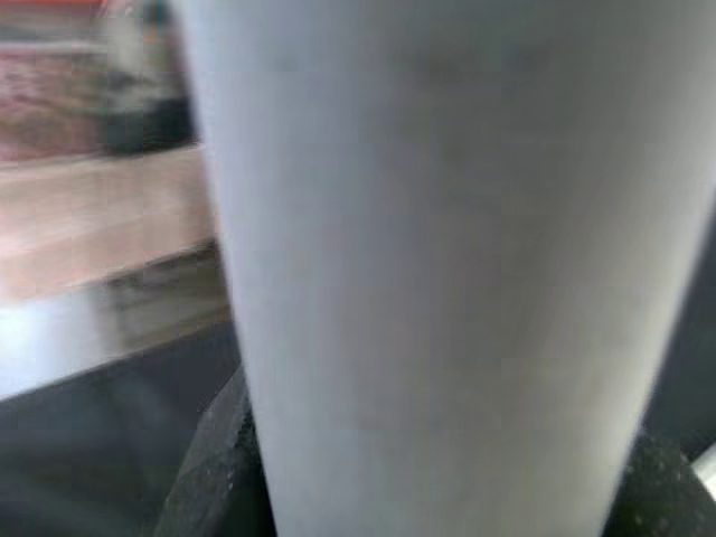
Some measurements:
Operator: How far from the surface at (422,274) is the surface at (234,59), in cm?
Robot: 2.7 cm
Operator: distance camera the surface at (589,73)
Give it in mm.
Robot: 39 mm
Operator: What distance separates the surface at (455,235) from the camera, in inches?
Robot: 1.7 in
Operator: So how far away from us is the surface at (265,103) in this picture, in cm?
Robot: 4.3 cm
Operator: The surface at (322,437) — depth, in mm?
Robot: 57 mm
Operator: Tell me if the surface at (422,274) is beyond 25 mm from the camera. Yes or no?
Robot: yes
